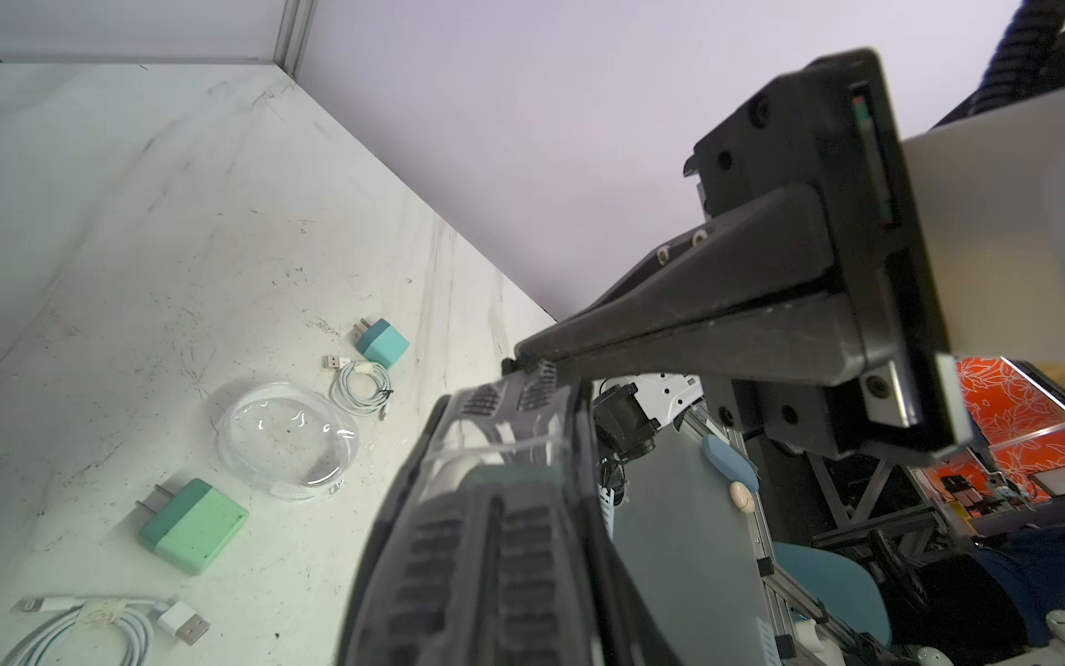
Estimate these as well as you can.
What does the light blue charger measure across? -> Roughly 4.8 cm
